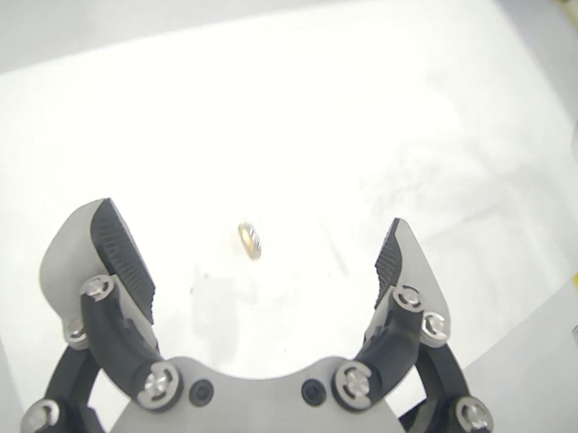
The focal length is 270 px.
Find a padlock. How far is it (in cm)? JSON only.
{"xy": [249, 238], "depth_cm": 30.8}
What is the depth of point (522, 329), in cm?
38.8
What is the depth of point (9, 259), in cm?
28.1
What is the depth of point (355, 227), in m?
0.362
